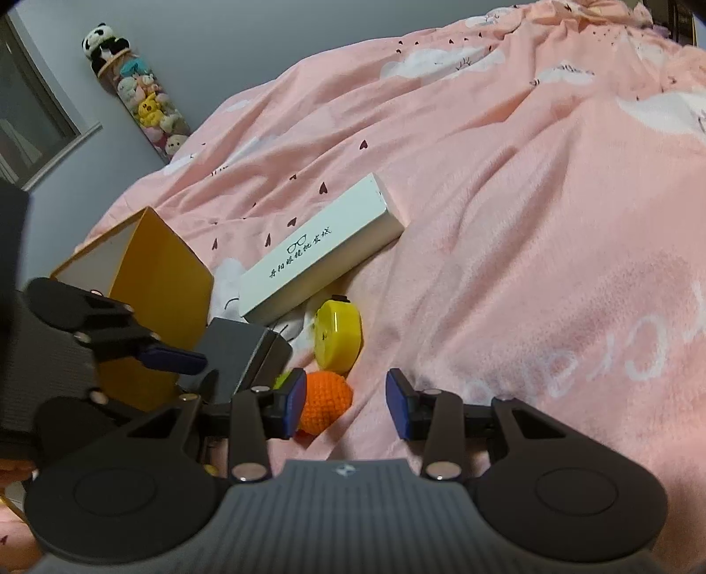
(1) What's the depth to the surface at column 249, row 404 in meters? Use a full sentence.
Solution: The surface at column 249, row 404 sits 0.09 meters from the camera.
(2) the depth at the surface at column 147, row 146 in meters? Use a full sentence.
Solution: The depth of the surface at column 147, row 146 is 1.72 meters.
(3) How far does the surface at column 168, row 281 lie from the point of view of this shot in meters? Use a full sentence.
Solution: From the lens, the surface at column 168, row 281 is about 0.27 meters away.
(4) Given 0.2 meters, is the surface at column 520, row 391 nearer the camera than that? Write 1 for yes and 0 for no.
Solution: 1
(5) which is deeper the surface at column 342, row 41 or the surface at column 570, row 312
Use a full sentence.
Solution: Between the surface at column 342, row 41 and the surface at column 570, row 312, the object deeper in the scene is the surface at column 342, row 41.
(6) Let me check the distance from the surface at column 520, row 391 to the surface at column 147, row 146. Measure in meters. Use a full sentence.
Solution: Taking depth into account, the surface at column 520, row 391 and the surface at column 147, row 146 are 2.36 meters apart.
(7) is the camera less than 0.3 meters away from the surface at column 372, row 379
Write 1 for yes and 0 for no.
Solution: 1
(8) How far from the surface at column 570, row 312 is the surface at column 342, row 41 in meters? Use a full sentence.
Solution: Taking depth into account, the surface at column 342, row 41 and the surface at column 570, row 312 are 1.95 meters apart.
